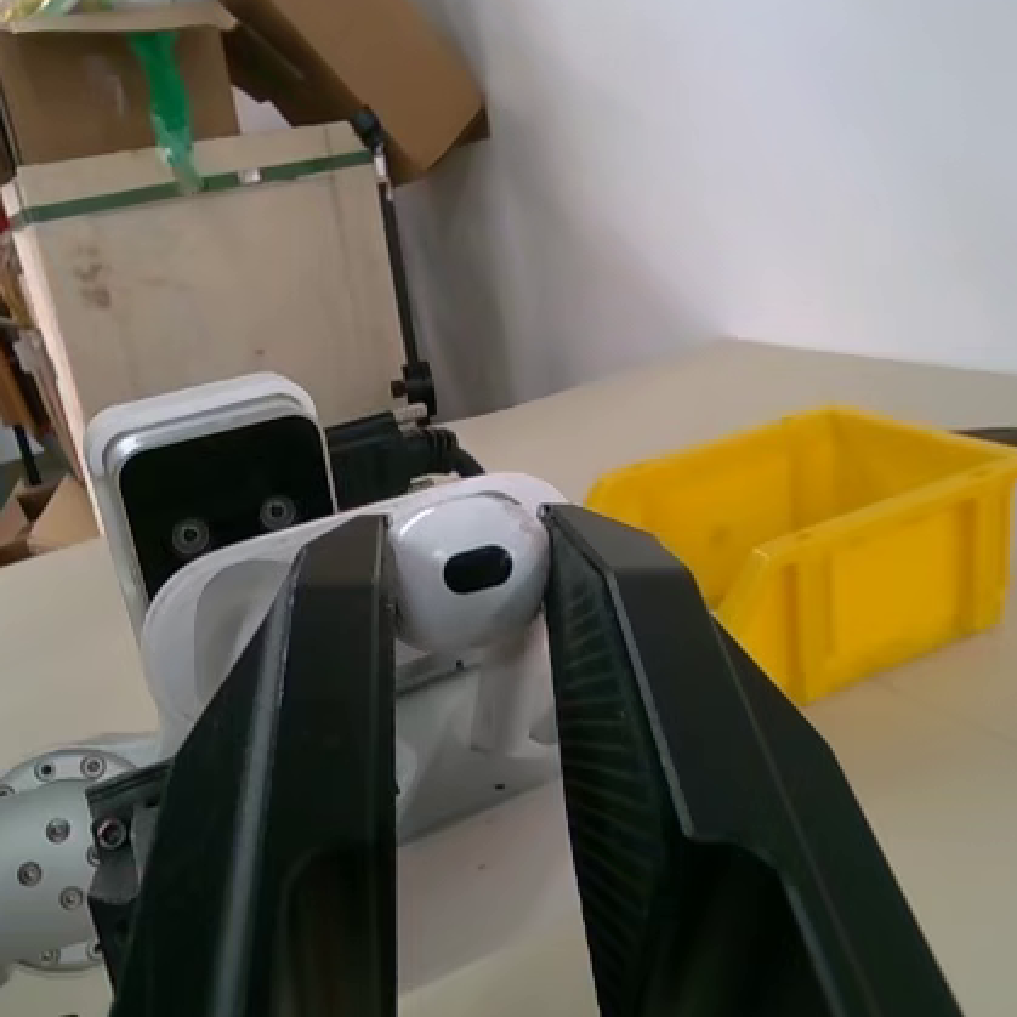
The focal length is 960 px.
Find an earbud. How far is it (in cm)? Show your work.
Location: (467, 552)
Edge pixels: (466, 499), (478, 647)
Span in pixels = sqrt((478 - 466)**2 + (647 - 499)**2) = 148 px
Real span ~ 1.5 cm
Depth = focal length * real span / span in pixels = 960 * 1.5 / 148 = 9.7 cm
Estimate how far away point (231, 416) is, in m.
0.193
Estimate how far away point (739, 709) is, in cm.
6.6
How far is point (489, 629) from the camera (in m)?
0.096
